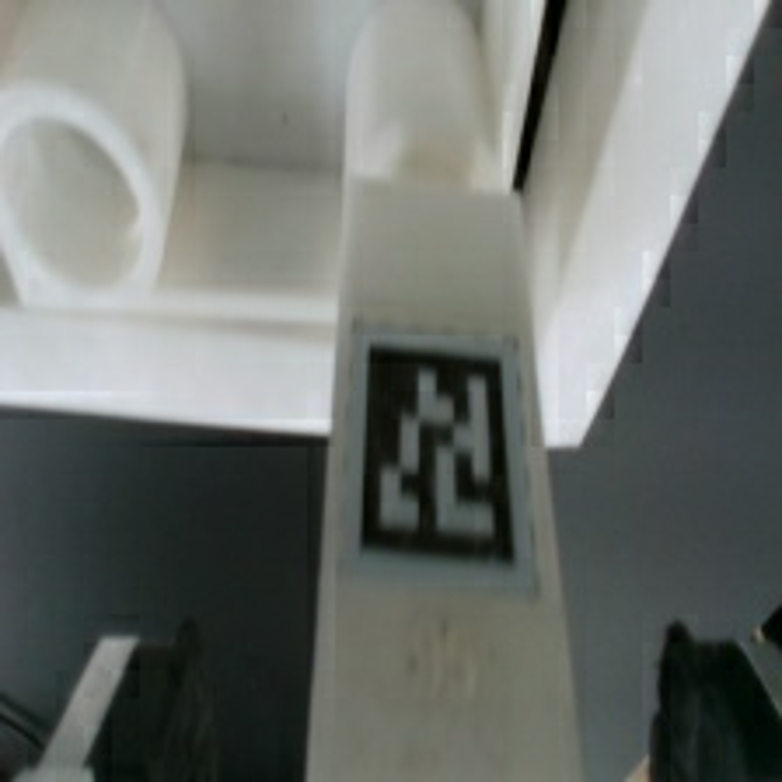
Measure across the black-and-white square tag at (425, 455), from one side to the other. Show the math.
Real size ≈ 2.5 cm
Edges: (352, 453), (523, 459)
Size in pixels = sqrt((523 - 352)^2 + (459 - 453)^2) = 171 px
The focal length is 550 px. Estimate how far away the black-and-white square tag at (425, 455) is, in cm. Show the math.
Depth = focal length * real size / size in pixels = 550 * 2.5 / 171 = 8.0 cm
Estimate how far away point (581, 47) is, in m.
0.116
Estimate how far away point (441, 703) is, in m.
0.068
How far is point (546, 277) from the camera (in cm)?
13.1
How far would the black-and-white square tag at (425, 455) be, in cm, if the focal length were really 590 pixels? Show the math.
Depth = focal length * real size / size in pixels = 590 * 2.5 / 171 = 8.6 cm
